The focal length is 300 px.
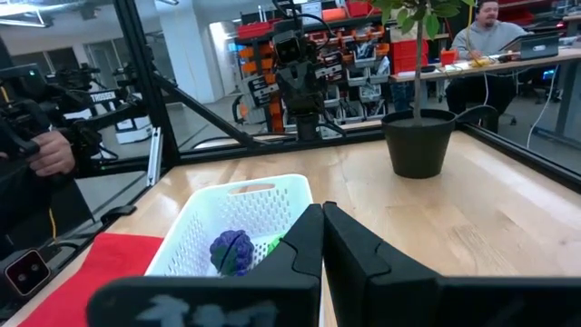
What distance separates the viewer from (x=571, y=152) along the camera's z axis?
2.124 meters

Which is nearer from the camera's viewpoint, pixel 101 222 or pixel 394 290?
pixel 394 290

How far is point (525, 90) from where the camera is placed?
3.449 m

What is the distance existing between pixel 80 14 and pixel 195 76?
5.572 ft

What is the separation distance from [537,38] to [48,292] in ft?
8.639

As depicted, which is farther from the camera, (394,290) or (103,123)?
(103,123)

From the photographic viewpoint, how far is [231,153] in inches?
29.08

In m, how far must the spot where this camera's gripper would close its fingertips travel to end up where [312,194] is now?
0.398

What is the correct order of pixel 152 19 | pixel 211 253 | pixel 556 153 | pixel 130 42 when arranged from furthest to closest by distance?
pixel 152 19, pixel 556 153, pixel 130 42, pixel 211 253

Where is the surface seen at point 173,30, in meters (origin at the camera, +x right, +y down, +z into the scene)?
(-1.806, -2.042, 4.460)

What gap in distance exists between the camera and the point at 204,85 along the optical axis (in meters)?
4.704

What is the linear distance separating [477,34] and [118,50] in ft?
14.583

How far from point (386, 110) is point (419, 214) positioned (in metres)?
1.913

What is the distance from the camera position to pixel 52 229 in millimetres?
1995

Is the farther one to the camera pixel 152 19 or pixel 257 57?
pixel 152 19

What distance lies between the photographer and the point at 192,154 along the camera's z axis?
77.0 cm

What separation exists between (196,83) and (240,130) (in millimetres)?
4356

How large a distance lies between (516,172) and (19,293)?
2.337 feet

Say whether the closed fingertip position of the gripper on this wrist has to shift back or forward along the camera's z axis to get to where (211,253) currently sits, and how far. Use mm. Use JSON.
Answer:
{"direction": "forward", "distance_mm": 227}

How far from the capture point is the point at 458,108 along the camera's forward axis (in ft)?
7.911

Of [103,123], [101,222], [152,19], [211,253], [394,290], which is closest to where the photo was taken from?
[394,290]

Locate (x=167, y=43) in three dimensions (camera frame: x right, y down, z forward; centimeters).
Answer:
(-191.8, -186.2, 449.7)

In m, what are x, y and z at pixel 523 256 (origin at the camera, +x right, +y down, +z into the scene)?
(0.246, 0.099, 0.307)

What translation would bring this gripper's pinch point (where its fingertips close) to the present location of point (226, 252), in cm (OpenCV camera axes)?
(-8.3, 7.9, 21.5)

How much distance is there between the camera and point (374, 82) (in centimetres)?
200.9

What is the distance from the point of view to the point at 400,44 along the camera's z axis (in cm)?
202.2

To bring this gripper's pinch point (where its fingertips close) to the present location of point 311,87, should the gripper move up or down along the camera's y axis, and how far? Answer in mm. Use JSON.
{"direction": "up", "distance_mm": 158}
